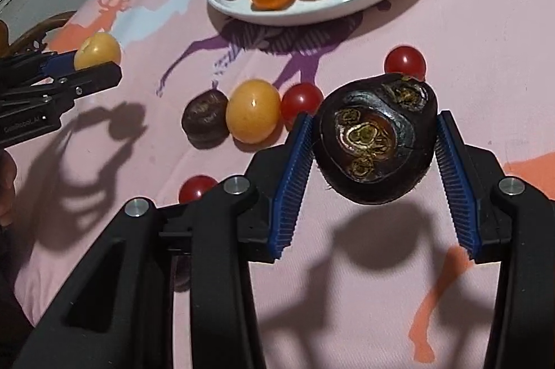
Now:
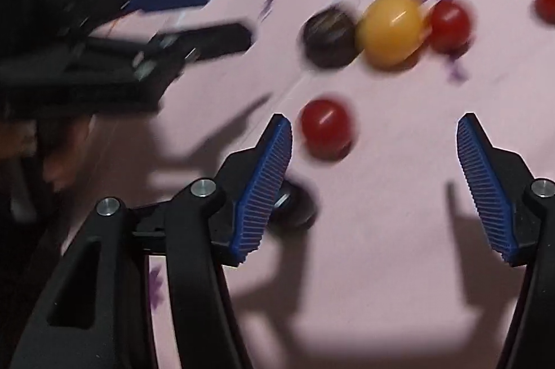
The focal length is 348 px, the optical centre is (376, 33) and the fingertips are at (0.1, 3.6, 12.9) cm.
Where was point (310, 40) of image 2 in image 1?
[188, 123]
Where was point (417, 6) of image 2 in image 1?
[277, 88]
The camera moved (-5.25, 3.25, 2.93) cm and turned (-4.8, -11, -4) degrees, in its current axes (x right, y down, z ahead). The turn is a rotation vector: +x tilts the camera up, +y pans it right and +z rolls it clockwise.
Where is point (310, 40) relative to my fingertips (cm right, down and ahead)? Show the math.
In image 1: (188, 123)
Lens distortion: too large to triangulate
Depth by eye: about 21.4 cm
Right of the camera = (x - centre x) * depth / focal length = (310 - 376) * 21.4 / 348 = -4.1 cm
Down from the camera = (y - centre y) * depth / focal length = (40 - 33) * 21.4 / 348 = 0.4 cm
From the fingertips = (right, down, depth) - fingertips = (-4.1, 0.4, 21.4) - (0.1, 3.6, 12.9) = (-4.2, -3.2, 8.5) cm
Between the fingers? no
